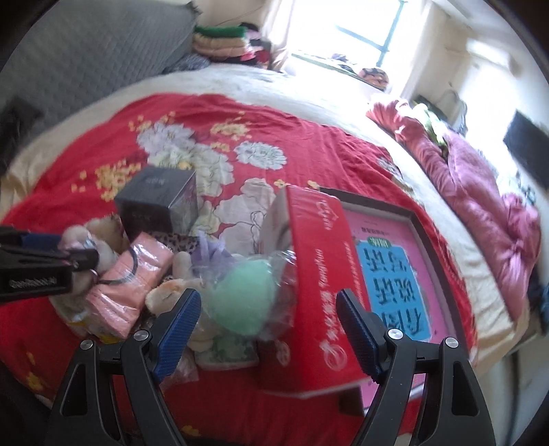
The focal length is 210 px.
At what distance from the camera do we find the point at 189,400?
0.441ft

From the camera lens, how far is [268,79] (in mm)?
1025

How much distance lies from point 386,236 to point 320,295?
24.8cm

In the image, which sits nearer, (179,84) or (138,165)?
(138,165)

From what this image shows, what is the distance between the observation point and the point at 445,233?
411 mm

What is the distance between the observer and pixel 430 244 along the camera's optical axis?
0.305m

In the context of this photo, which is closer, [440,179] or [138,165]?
[138,165]

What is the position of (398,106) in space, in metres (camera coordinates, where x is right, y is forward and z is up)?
(0.658, 0.792, 0.660)

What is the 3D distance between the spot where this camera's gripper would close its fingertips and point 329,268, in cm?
5.0

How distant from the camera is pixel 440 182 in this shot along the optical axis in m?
0.589

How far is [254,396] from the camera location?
14.9 centimetres

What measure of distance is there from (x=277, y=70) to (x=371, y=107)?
1591 millimetres

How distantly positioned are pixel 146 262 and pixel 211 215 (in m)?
0.124

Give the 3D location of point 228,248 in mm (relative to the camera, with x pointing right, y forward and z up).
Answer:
(-48, 239, -15)

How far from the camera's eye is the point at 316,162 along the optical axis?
1.410 ft

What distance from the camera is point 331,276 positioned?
5.86 inches

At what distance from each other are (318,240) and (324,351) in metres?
0.086

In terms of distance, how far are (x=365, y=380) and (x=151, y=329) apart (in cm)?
12.9

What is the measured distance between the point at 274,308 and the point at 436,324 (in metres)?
0.290

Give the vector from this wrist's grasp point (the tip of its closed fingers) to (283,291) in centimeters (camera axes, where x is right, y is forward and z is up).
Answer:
(0.7, 0.6, 0.0)

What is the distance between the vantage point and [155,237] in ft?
0.648

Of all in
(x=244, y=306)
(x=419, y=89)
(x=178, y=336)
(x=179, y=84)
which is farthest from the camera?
(x=419, y=89)

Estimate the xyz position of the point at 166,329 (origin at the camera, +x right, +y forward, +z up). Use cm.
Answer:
(-4.2, 7.3, -3.8)

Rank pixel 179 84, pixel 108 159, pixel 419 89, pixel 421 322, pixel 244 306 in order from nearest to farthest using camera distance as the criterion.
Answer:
pixel 244 306
pixel 421 322
pixel 108 159
pixel 179 84
pixel 419 89

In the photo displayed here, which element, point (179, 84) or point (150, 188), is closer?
point (150, 188)

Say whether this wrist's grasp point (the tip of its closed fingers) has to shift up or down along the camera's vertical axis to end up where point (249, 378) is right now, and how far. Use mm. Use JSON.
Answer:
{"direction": "down", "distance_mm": 91}

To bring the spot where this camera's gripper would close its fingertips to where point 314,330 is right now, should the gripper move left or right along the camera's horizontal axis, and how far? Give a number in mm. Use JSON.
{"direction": "right", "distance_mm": 26}
